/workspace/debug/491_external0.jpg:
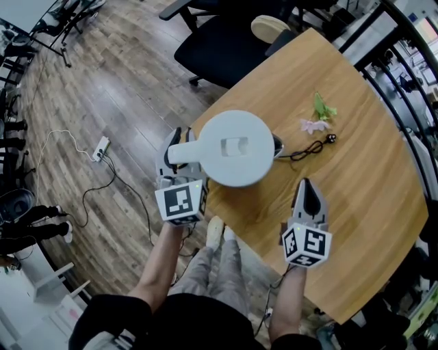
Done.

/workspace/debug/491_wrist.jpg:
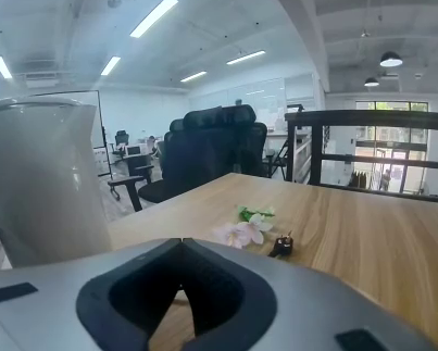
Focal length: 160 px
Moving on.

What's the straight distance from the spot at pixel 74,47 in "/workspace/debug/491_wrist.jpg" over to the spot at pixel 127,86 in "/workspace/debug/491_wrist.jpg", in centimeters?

Estimated: 228 centimeters.

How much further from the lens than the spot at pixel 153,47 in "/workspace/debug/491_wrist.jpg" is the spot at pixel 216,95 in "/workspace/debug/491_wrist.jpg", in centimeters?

Estimated 181 centimeters.

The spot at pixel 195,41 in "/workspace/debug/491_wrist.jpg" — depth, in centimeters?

Looks like 399 centimeters.

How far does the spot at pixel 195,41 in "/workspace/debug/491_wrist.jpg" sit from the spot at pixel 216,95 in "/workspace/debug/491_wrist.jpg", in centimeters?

Looks like 205 centimeters.

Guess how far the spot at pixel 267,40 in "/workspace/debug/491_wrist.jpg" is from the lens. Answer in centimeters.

About 421 centimeters from the camera.

